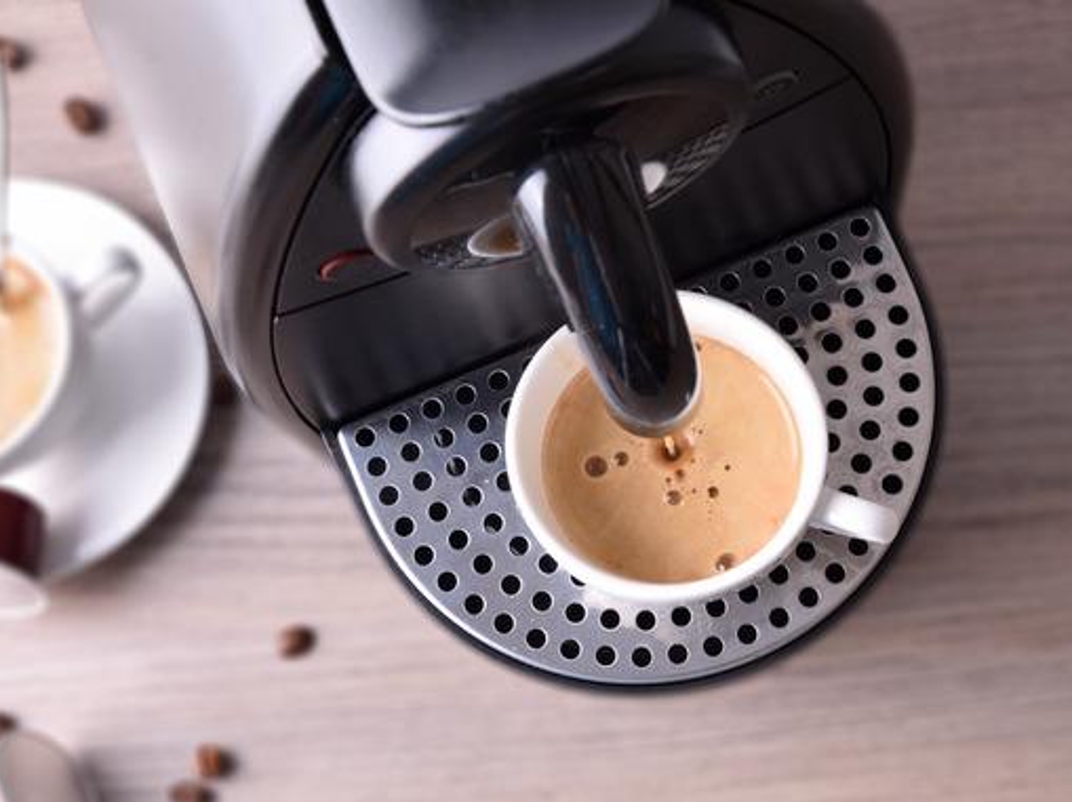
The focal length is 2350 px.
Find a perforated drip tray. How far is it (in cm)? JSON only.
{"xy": [616, 638], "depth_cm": 50.5}
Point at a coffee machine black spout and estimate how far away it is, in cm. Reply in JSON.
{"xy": [611, 281], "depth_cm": 42.0}
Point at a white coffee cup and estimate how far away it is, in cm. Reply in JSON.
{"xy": [809, 436], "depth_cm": 49.6}
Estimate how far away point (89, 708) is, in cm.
61.6
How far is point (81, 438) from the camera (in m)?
0.62
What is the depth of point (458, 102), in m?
0.40
